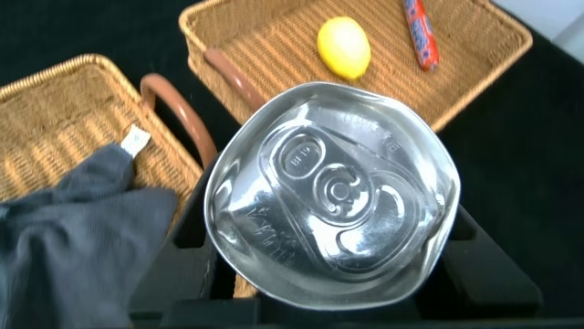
Query: Of the spot at (x=359, y=284) and the spot at (x=193, y=55), which has the smaller depth?
Result: spot at (x=359, y=284)
Query: Of the spot at (x=215, y=79) and the spot at (x=286, y=23), which has the smaller depth?
Result: spot at (x=215, y=79)
Query: Of the spot at (x=284, y=162) and the spot at (x=450, y=71), which has the smaller depth?
Result: spot at (x=284, y=162)
